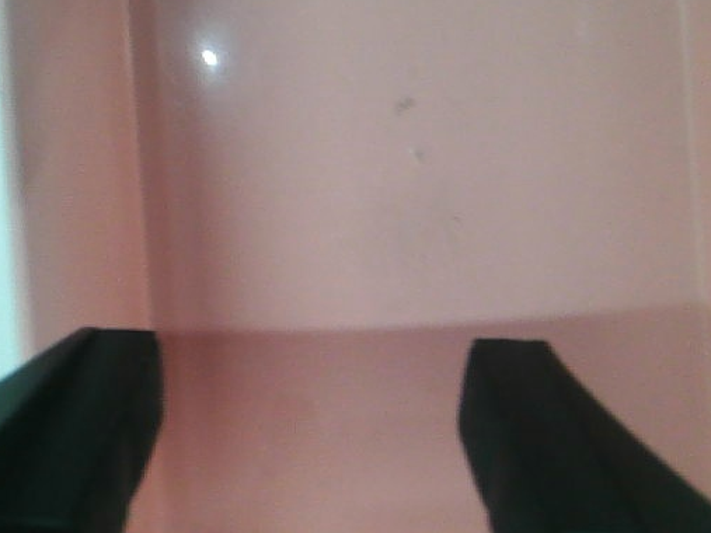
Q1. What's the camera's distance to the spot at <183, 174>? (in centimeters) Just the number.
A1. 26

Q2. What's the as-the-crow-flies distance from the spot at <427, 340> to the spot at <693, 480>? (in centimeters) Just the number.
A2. 12

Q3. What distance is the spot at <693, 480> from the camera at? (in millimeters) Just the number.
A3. 288

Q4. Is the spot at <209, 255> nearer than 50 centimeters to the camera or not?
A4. Yes.

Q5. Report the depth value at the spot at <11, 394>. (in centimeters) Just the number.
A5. 9

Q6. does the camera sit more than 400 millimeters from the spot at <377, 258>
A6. No.

